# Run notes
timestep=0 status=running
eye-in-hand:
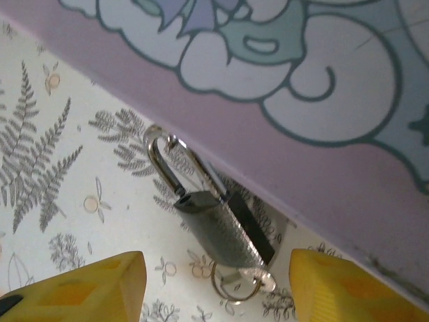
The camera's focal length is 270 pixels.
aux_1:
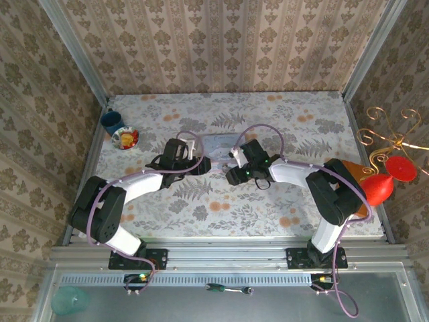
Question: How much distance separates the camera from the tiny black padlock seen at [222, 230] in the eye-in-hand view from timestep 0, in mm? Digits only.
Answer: 99

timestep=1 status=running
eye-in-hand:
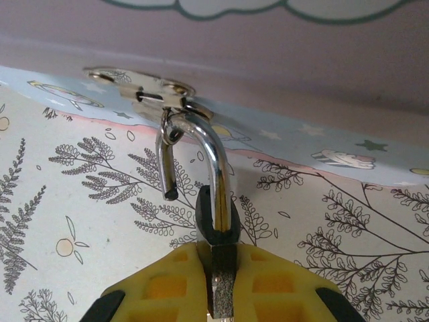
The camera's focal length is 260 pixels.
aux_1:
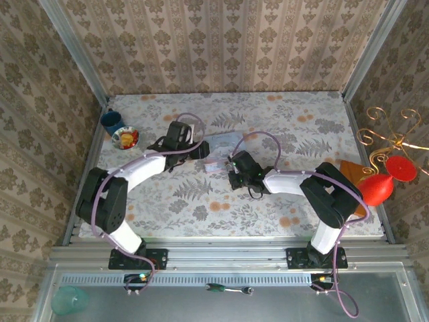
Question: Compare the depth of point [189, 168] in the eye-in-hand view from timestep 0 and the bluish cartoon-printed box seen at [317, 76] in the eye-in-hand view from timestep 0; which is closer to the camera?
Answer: bluish cartoon-printed box seen at [317, 76] in the eye-in-hand view from timestep 0

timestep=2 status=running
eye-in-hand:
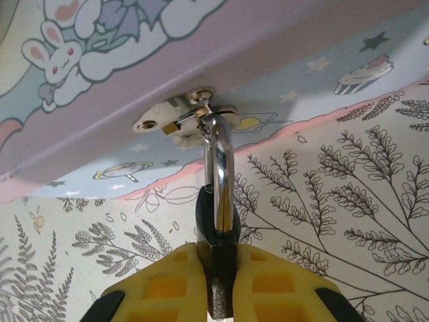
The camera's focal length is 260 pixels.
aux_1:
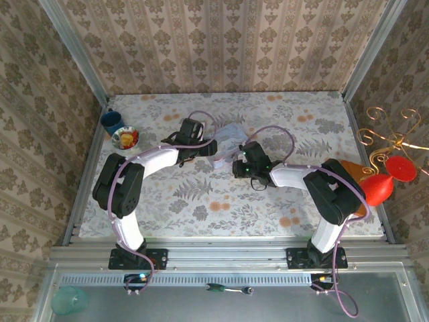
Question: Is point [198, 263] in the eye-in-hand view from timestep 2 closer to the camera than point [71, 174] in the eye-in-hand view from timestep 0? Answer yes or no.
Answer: yes

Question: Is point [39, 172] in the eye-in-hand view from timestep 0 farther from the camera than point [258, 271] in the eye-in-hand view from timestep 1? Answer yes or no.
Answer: yes

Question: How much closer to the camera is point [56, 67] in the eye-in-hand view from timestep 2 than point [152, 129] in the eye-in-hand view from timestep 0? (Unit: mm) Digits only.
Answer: 58

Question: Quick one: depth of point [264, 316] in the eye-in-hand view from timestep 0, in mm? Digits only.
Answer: 111

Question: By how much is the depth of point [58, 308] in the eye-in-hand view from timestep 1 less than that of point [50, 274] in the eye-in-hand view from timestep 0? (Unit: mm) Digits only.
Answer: 26

